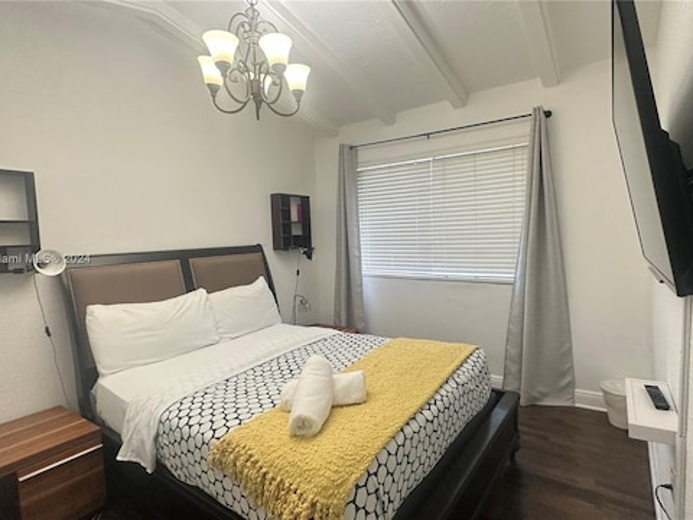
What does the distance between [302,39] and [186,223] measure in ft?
5.35

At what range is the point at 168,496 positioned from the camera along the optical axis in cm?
174

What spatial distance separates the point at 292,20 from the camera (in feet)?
8.43

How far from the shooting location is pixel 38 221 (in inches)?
90.0

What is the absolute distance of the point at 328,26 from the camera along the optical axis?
259 centimetres

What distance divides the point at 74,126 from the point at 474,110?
2927mm

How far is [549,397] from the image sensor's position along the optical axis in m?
2.92

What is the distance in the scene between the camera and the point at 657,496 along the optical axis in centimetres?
173

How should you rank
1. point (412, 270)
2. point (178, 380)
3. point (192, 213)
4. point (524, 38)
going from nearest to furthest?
point (178, 380) → point (524, 38) → point (192, 213) → point (412, 270)

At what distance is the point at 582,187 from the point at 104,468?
3.53 m

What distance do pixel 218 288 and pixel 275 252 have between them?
84 centimetres

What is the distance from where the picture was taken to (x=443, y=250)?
3.48 m

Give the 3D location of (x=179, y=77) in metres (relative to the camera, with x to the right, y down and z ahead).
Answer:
(-1.28, -1.42, 3.01)

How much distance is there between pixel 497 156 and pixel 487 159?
9cm

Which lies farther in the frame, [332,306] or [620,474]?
[332,306]

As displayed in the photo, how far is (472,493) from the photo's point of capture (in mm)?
1691

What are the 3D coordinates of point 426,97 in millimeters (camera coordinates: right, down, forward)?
(720, -1442, 3310)

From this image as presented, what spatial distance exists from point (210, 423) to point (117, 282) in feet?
4.69

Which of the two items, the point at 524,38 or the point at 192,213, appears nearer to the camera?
the point at 524,38

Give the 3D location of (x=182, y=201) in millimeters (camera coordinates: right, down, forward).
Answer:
(-1270, -457, 3031)

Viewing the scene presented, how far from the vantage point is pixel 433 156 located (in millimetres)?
3451

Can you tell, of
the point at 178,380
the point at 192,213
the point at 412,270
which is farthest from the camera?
the point at 412,270

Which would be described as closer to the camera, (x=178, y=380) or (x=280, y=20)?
(x=178, y=380)
